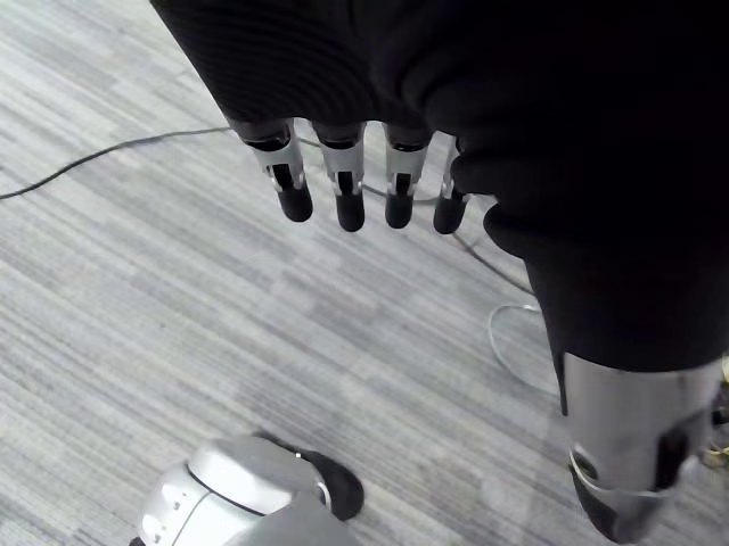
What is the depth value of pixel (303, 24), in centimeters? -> approx. 6.3 cm
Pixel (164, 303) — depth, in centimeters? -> approx. 56.0 cm
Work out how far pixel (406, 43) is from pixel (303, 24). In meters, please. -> approx. 0.022 m
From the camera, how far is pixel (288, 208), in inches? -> approx. 6.4 in
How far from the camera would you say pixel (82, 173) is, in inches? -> approx. 24.5 in
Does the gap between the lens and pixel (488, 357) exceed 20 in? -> yep
